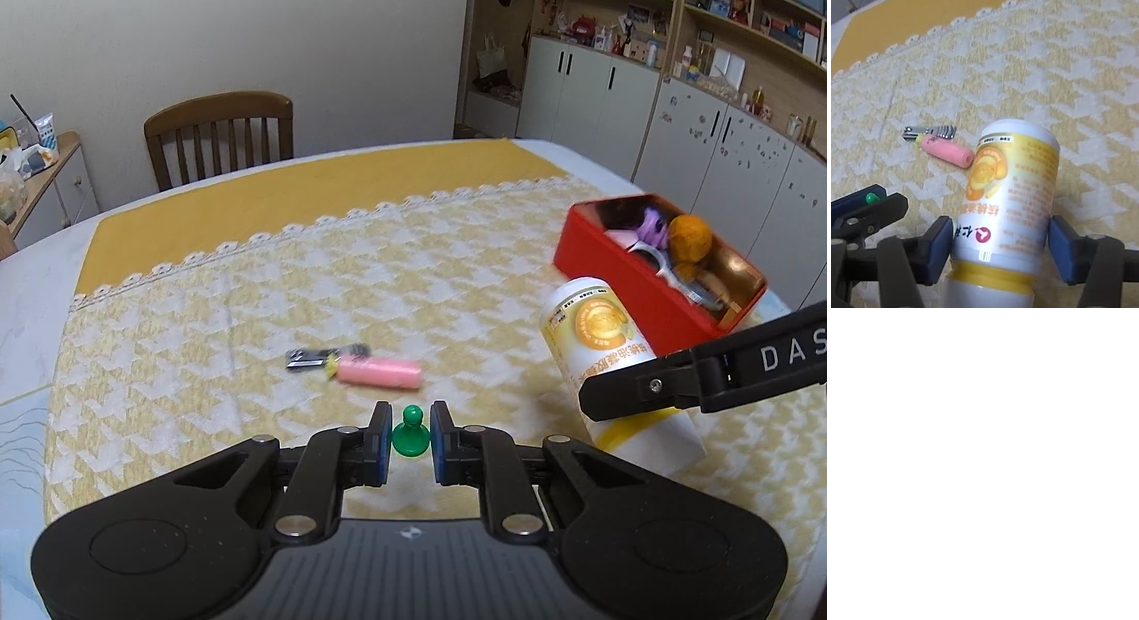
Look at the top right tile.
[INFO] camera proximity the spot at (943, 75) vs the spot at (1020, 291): spot at (1020, 291)
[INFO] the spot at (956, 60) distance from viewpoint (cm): 36.1
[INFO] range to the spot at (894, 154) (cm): 32.4
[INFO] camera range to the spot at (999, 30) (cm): 35.9
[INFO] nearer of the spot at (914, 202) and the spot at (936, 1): spot at (914, 202)
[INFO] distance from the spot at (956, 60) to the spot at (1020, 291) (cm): 29.4
